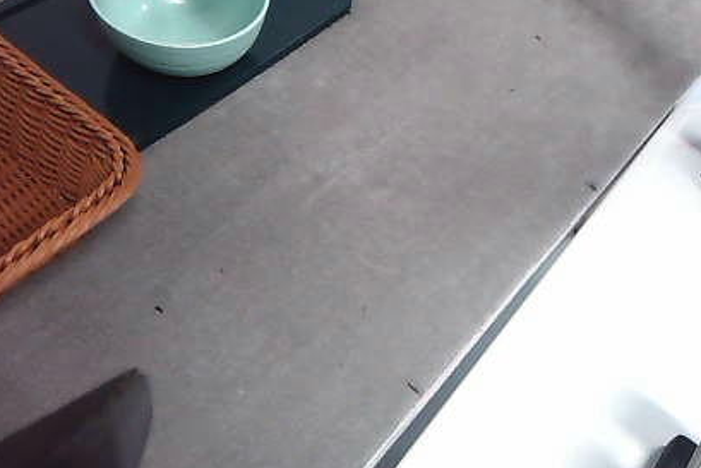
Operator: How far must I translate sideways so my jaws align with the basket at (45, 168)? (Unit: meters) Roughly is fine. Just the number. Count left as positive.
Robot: 0.24
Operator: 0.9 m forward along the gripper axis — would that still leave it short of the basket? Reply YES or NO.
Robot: NO
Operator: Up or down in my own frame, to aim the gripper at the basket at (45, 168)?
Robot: down
